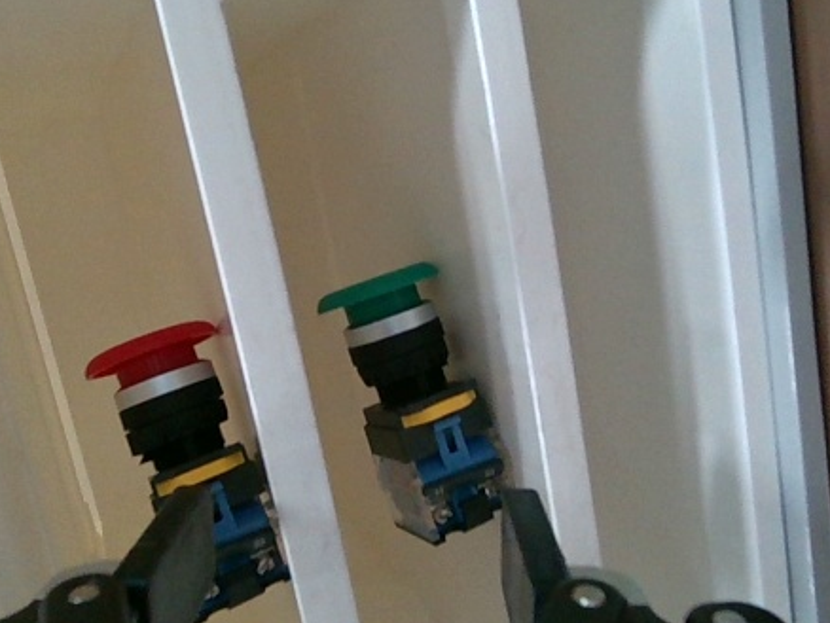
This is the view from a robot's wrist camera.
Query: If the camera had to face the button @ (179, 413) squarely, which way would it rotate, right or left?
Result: left
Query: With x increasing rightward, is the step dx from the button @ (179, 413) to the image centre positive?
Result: yes
